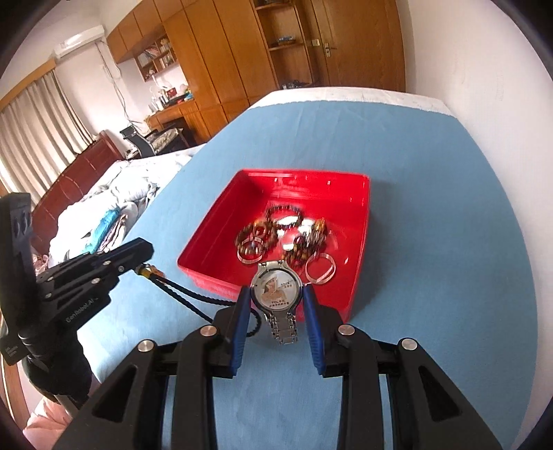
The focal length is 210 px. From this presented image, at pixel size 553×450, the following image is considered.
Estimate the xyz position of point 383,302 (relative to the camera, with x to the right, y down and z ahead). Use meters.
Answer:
(0.142, 0.088, 0.251)

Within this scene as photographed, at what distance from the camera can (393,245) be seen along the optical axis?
0.981 feet

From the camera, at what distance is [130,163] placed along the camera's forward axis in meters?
2.018

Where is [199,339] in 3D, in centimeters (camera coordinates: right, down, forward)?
(-3.0, 4.0, 7.2)

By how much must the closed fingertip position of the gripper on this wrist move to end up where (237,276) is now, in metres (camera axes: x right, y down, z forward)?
(-0.064, 0.027, 0.203)

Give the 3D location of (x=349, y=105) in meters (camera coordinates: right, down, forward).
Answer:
(0.292, -0.529, 0.702)

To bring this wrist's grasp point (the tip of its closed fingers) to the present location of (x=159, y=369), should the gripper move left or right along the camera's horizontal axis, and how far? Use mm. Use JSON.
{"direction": "left", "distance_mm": 47}

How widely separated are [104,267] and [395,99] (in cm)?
110.0

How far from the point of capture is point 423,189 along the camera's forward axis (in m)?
0.354

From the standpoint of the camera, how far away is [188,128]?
2.464m

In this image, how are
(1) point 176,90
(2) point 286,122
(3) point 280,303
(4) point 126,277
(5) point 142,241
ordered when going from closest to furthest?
1. (3) point 280,303
2. (5) point 142,241
3. (4) point 126,277
4. (2) point 286,122
5. (1) point 176,90

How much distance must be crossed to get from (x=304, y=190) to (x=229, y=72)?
7.147ft

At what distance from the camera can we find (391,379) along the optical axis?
0.061 m

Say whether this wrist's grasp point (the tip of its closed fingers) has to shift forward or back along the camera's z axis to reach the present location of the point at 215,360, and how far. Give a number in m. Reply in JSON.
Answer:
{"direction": "back", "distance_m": 0.063}

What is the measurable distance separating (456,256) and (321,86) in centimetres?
257.6

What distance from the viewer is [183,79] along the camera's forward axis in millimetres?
2340

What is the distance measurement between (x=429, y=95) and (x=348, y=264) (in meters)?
1.510

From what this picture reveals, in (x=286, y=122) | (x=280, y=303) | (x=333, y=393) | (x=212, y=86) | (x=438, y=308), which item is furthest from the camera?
(x=212, y=86)

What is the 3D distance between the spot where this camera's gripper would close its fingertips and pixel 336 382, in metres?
0.170

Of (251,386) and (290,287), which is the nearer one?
(290,287)

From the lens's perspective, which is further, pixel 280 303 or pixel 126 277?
pixel 126 277

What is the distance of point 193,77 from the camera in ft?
5.923

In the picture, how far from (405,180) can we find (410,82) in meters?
2.070

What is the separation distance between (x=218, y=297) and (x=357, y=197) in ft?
0.941

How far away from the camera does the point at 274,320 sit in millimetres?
119

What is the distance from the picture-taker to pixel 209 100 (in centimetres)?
206.4

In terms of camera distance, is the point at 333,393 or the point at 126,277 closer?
the point at 333,393
